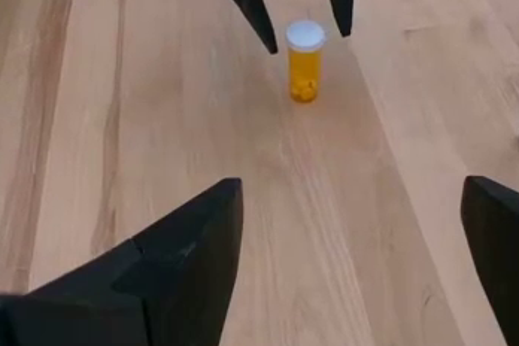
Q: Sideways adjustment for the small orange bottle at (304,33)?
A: 0.4 inches to the left
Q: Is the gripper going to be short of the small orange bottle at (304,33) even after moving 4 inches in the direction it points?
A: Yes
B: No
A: A
